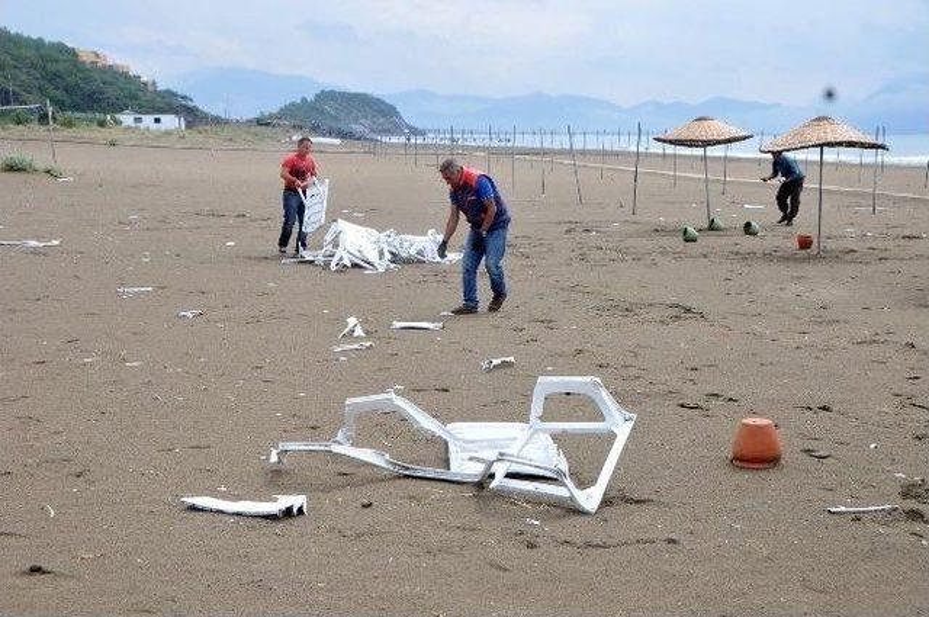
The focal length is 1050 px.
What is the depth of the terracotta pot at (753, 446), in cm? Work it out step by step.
Edge pixels: (756, 416), (756, 469)
True size ≈ 28.0 cm
Size in the image = 469 - 416 = 53 px
Depth = focal length × true size / size in the image = 1050 × 28.0 / 53 = 554.7 cm
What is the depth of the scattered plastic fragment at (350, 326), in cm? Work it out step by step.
Edge pixels: (338, 335), (366, 335)
True size ≈ 25.4 cm
Size in the image = 366 - 338 = 28 px
Depth = focal length × true size / size in the image = 1050 × 25.4 / 28 = 952.5 cm
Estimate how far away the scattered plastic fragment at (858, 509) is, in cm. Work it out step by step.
Edge pixels: (825, 510), (898, 508)
True size ≈ 34.5 cm
Size in the image = √((898 - 825)² + (510 - 508)²) = 73 px
Depth = focal length × true size / size in the image = 1050 × 34.5 / 73 = 496.2 cm
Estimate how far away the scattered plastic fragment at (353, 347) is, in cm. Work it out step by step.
Edge pixels: (332, 349), (373, 344)
True size ≈ 34.4 cm
Size in the image = √((373 - 332)² + (349 - 344)²) = 41 px
Depth = focal length × true size / size in the image = 1050 × 34.4 / 41 = 881.0 cm
